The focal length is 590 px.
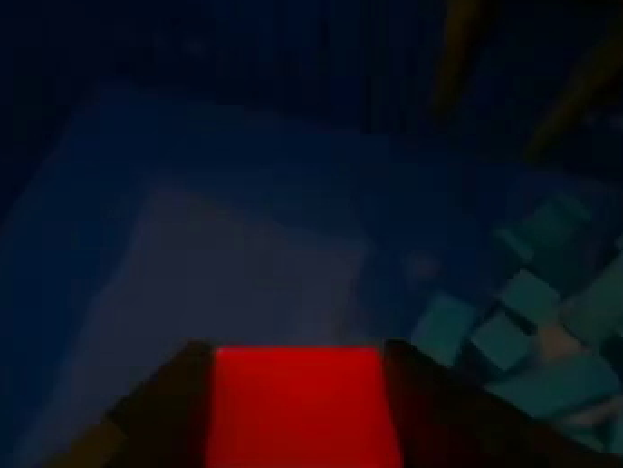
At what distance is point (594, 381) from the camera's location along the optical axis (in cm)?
36.7

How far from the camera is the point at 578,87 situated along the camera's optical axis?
0.866 feet

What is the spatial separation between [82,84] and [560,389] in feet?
1.42

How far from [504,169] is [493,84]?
78 mm

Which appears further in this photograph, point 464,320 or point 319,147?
point 319,147

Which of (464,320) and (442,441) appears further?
(464,320)

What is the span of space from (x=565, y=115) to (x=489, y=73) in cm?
12.5

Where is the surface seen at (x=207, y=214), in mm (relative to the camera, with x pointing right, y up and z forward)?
(-83, 15, 459)

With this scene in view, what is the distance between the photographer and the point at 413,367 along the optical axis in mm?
94

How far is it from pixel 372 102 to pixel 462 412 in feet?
1.25

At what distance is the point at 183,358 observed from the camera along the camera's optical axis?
0.09 meters

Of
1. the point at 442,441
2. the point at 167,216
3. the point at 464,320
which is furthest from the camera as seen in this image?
the point at 167,216

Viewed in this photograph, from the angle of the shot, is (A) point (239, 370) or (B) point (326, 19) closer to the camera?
(A) point (239, 370)

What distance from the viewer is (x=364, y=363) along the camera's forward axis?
3.95 inches

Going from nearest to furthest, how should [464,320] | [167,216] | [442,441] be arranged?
[442,441], [464,320], [167,216]

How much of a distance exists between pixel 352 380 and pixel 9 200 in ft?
1.42

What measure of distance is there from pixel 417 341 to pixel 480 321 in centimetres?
5.0

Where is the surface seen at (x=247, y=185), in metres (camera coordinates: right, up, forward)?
(-0.053, 0.038, 0.470)

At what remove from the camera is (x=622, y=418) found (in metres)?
0.36

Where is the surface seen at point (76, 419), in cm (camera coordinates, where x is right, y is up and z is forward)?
(-15.9, -12.6, 37.6)

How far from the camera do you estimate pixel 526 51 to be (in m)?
0.36

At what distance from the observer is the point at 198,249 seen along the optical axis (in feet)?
1.46

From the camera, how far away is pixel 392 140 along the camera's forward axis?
462mm
